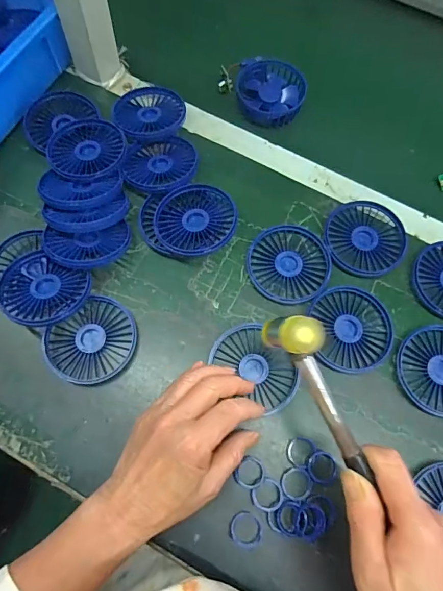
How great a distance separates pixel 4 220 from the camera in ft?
1.455

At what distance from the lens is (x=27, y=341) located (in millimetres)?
397

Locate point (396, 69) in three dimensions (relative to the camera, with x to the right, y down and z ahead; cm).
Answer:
(35.6, -46.1, 81.8)

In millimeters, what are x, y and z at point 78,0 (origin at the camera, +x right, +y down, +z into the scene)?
(-147, -303, 412)

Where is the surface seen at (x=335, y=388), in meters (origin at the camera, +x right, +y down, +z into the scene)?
(0.112, 0.091, 0.394)

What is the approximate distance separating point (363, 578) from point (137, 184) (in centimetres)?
40.5

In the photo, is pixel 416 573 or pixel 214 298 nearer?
pixel 416 573

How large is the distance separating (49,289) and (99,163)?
6.08 inches

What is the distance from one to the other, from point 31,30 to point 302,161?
333mm

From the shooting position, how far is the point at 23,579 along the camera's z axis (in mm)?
281

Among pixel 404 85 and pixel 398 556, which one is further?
pixel 404 85

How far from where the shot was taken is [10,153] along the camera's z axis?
474 millimetres

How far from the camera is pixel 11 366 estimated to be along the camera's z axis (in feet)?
1.287

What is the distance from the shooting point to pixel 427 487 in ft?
1.187

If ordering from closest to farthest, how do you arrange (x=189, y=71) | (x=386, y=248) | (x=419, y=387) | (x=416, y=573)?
(x=416, y=573) < (x=419, y=387) < (x=386, y=248) < (x=189, y=71)

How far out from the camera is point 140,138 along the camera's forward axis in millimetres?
469

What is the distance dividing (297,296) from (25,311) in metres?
0.272

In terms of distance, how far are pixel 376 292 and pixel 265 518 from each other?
250 millimetres

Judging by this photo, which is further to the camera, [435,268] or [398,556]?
[435,268]

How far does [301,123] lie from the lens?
0.932m

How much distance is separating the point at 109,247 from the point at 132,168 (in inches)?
3.93

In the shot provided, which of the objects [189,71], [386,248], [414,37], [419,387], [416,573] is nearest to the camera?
[416,573]

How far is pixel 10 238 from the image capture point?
1.392ft
